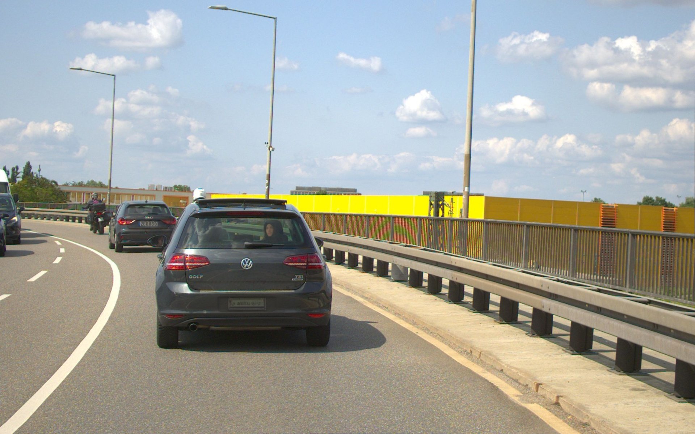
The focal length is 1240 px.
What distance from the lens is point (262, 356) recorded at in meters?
11.5

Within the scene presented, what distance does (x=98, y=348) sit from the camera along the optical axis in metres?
12.1

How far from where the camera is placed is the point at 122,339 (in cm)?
1293

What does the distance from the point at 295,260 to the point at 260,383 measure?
1.57 meters

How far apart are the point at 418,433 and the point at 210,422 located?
4.54ft

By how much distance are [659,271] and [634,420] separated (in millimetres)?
9310

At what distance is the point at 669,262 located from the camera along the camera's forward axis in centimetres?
1665

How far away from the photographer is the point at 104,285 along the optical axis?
66.0 feet

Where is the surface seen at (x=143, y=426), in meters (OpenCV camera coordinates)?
(-1.32, 1.40, 8.12)

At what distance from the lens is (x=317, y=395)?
9.40 metres

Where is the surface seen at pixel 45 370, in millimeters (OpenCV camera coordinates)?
(-2561, 1339, 10608)

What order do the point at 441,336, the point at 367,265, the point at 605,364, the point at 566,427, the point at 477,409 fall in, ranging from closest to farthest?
the point at 566,427, the point at 477,409, the point at 605,364, the point at 441,336, the point at 367,265

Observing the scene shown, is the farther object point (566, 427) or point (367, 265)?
point (367, 265)

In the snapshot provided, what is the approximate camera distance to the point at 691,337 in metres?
8.11

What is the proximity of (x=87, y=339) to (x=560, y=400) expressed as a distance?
571cm

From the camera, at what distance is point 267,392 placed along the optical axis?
9.59 metres

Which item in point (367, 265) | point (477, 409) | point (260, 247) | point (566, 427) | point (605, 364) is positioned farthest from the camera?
point (367, 265)

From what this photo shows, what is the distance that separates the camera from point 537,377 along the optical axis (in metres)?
10.00

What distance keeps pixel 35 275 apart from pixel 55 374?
12.6 metres

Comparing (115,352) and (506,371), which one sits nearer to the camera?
(506,371)

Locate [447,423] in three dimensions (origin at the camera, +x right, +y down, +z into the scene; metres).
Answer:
(0.69, 1.41, 8.35)

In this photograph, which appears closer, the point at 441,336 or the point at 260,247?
the point at 260,247

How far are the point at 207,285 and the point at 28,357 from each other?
1835mm
